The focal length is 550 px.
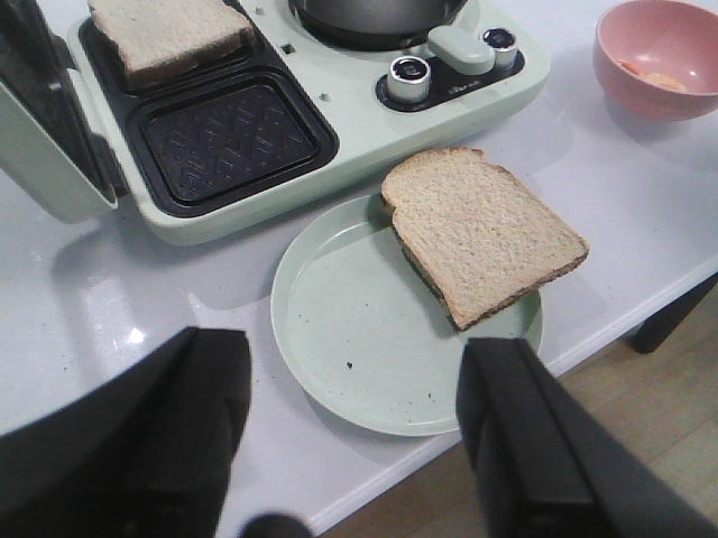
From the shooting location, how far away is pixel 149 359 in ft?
0.32

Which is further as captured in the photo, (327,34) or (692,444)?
(692,444)

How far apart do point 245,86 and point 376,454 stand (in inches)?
11.60

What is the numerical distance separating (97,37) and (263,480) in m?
0.38

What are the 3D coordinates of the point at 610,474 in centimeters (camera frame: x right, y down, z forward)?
(3.3, 3.1, 7.4)

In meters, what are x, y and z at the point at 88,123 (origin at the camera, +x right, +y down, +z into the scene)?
(-0.187, -0.083, 0.381)

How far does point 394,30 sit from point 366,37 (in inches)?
1.75

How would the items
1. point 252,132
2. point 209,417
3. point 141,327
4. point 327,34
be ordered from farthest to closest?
point 327,34, point 252,132, point 141,327, point 209,417

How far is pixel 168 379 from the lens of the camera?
0.308 feet

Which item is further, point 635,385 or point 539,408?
point 635,385

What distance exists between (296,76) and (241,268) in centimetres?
16.2

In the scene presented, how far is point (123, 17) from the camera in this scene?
17.96 inches

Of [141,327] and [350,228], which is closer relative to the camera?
[141,327]

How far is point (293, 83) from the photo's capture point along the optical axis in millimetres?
439

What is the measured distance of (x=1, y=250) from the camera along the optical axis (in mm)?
418

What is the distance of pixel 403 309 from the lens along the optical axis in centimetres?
39.1

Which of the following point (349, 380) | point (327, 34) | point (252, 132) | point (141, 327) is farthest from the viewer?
point (327, 34)

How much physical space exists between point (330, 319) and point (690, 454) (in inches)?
41.84

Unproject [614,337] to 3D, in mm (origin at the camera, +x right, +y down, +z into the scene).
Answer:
(177, 66, 386)

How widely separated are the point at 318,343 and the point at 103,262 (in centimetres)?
17.6

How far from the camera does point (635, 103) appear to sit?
47.4cm

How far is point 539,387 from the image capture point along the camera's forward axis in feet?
0.31

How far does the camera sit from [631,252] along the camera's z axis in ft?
1.40
